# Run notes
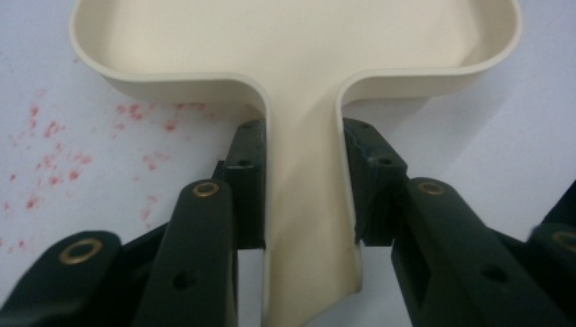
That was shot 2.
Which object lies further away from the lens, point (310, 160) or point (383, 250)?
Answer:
point (383, 250)
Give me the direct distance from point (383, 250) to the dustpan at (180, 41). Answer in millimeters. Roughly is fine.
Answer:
125
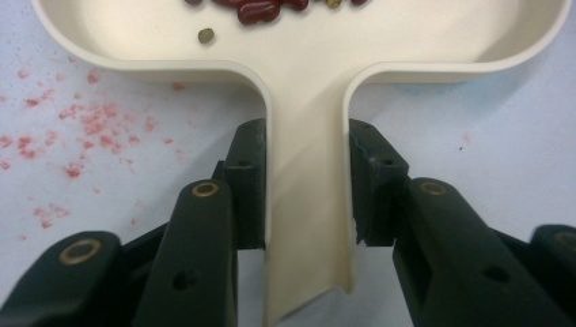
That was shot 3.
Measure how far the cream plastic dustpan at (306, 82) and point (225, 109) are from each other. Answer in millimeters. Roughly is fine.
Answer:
33
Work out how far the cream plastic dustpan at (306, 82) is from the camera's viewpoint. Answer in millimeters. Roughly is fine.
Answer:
101
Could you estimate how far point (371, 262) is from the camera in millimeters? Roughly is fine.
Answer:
109
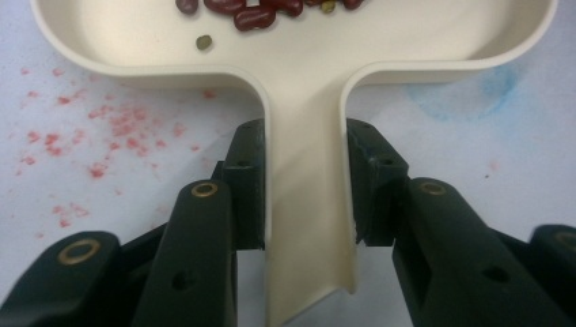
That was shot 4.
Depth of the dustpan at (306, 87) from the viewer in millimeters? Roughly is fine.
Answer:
100
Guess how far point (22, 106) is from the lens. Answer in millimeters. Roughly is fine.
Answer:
112
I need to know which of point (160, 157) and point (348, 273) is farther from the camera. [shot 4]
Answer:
point (160, 157)
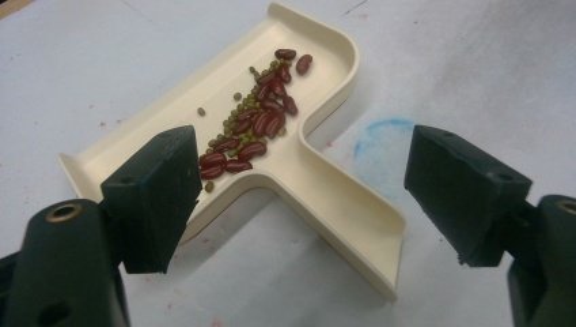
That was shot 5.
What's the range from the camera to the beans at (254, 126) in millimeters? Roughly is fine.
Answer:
174
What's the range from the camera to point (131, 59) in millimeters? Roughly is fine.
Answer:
235
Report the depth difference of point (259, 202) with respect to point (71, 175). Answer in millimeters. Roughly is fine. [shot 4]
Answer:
-46
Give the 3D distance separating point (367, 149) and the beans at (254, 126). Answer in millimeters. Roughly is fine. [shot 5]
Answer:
66
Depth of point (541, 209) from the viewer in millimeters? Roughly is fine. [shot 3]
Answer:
112
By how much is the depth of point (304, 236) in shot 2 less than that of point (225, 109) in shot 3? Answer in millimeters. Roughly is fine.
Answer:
22
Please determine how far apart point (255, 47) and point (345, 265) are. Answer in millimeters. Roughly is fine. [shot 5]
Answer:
164
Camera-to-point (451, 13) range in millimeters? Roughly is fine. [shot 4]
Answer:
103
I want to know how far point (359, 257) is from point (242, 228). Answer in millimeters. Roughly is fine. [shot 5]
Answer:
59
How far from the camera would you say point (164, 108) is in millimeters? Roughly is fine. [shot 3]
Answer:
112
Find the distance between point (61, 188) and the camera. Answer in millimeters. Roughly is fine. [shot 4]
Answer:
109
